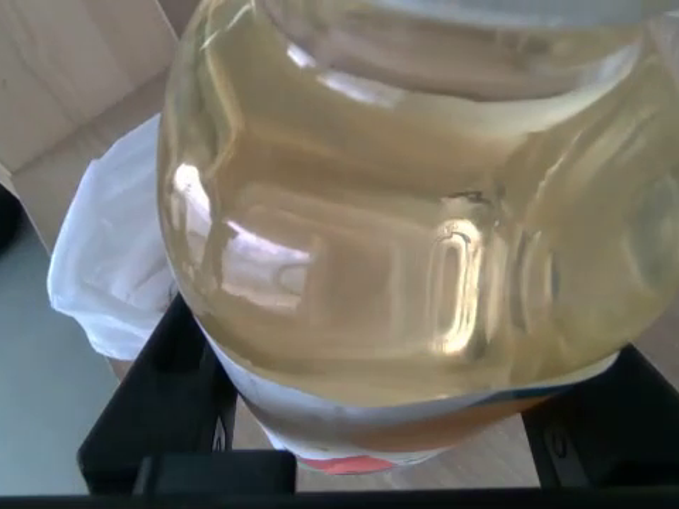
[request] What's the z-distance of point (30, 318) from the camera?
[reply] approximately 1.50 m
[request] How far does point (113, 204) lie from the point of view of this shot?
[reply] approximately 0.39 m
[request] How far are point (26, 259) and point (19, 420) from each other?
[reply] approximately 0.66 m
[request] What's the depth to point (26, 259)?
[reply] approximately 1.67 m
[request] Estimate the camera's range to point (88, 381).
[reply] approximately 1.32 m
